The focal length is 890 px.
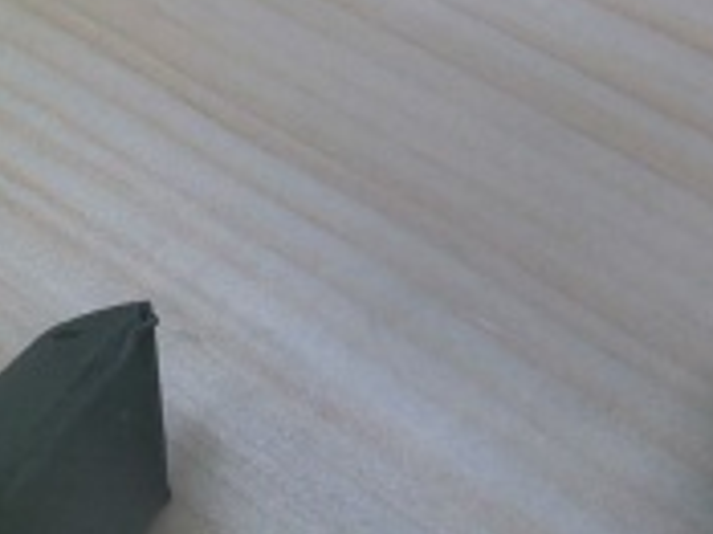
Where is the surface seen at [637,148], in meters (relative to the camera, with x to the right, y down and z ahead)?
(0.041, -0.017, 0.127)

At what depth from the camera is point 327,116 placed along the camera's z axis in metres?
0.133

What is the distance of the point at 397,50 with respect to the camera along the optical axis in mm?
139

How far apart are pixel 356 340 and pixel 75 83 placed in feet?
0.203

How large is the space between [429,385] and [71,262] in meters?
0.051

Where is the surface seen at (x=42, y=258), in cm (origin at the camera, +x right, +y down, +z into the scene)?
(-4.2, -0.1, 12.2)

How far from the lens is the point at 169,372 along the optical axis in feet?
0.366

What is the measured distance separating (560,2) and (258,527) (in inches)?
3.76

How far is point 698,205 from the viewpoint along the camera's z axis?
0.122 m

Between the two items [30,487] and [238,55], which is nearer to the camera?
[30,487]

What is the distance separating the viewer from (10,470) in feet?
0.203

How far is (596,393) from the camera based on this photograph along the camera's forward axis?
107 millimetres

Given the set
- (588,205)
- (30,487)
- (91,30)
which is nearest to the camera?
(30,487)

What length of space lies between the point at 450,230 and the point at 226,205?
0.031m

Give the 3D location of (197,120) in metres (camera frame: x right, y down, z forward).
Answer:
(-0.023, -0.022, 0.133)

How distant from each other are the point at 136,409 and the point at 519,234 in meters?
0.059

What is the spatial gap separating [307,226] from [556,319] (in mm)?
36

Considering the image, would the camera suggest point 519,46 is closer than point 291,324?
No

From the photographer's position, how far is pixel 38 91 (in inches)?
5.42

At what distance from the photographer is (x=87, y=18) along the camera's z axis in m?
0.146

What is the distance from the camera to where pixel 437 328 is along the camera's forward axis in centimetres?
11.3

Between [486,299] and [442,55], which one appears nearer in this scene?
[486,299]

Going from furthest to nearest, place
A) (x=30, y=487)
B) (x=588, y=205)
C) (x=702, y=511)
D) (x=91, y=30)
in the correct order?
(x=91, y=30) > (x=588, y=205) > (x=702, y=511) > (x=30, y=487)
